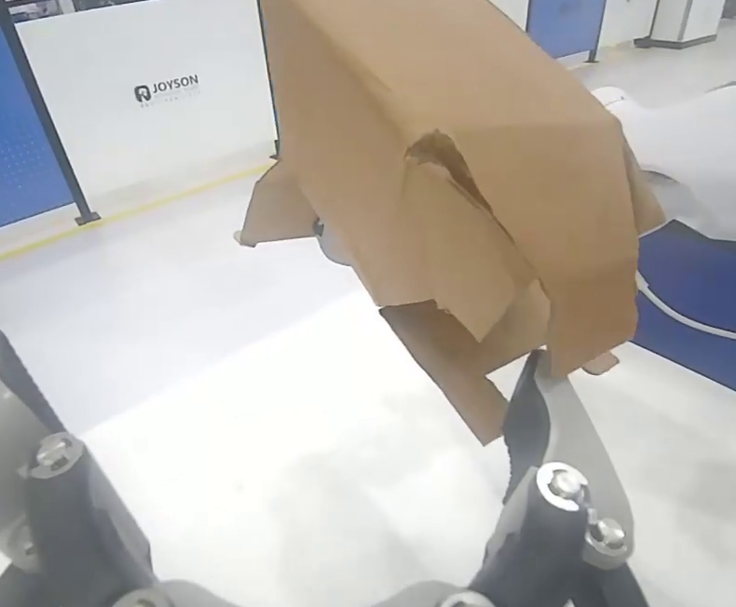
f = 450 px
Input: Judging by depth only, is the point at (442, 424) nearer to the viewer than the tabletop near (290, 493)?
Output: nope
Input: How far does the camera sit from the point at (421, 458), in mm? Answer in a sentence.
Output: The estimated depth of the point at (421, 458) from the camera is 448 millimeters.
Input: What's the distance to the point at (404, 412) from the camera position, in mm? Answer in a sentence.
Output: The point at (404, 412) lies at roughly 497 millimeters from the camera.
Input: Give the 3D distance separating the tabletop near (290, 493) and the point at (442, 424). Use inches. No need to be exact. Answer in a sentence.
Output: The distance separating the tabletop near (290, 493) and the point at (442, 424) is roughly 7 inches.
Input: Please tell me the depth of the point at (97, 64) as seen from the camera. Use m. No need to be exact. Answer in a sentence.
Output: In camera coordinates, the point at (97, 64) has a depth of 2.41 meters.
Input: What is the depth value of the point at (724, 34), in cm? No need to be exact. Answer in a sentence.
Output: In camera coordinates, the point at (724, 34) has a depth of 584 centimeters.
